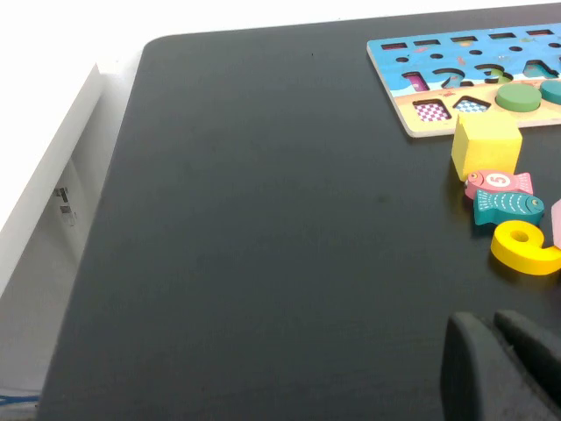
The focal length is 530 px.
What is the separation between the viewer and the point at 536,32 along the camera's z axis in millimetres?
613

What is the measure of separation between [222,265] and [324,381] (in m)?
0.11

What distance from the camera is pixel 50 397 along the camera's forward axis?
0.28m

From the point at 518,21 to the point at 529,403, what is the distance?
66.4 cm

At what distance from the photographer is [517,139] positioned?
38.4cm

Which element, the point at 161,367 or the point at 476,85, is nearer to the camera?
the point at 161,367

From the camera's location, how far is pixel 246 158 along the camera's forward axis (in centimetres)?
44.5

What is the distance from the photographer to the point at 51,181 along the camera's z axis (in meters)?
0.52

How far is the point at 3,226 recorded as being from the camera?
423 millimetres

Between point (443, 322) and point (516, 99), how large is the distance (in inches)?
10.53

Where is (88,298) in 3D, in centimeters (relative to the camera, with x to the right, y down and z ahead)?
(-11.9, 5.1, 33.1)

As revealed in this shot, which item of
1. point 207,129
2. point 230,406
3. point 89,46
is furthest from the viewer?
point 89,46

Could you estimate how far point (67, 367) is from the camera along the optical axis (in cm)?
29.3

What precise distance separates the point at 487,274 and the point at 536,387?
259 mm

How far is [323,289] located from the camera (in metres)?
0.33

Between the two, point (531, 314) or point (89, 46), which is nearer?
point (531, 314)

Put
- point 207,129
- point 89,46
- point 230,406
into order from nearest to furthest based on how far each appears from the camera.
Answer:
1. point 230,406
2. point 207,129
3. point 89,46

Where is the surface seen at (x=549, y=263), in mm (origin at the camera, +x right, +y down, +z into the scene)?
(161, 29, 325)

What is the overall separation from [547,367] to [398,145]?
37.0cm

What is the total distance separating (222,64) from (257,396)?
418 millimetres

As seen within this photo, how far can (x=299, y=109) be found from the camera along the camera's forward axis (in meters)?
0.51

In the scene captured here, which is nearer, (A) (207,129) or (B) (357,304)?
(B) (357,304)

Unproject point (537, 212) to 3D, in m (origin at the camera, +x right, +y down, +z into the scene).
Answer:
(0.169, -0.002, 0.355)
